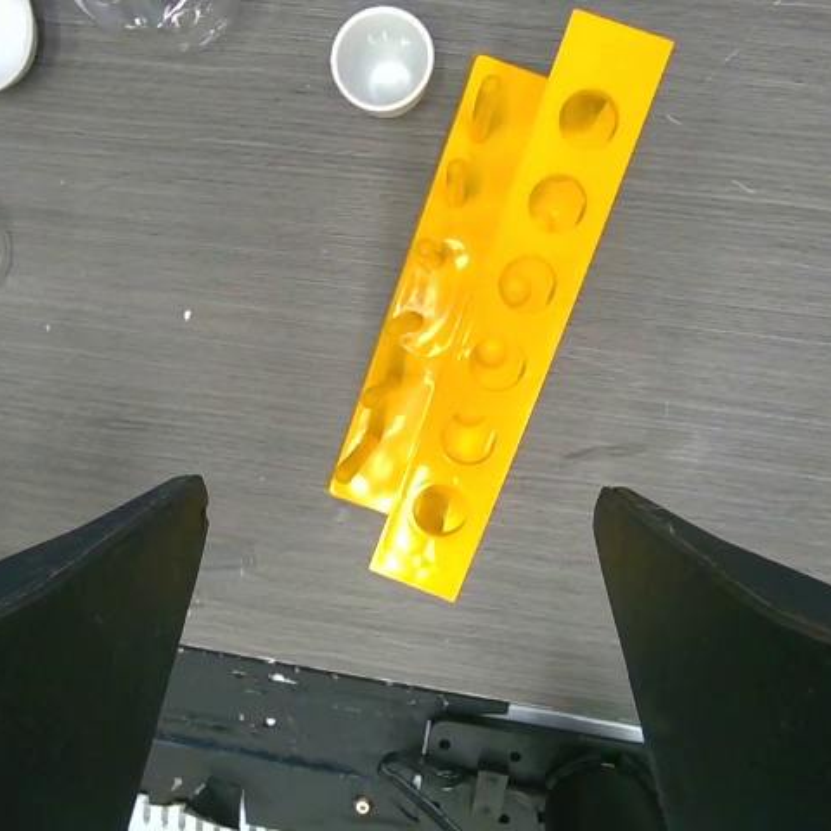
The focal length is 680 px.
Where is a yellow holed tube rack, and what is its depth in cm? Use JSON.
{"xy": [608, 68], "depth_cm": 24.2}
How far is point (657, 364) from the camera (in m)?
0.35
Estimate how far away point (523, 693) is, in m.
0.38
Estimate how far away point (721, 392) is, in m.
0.34
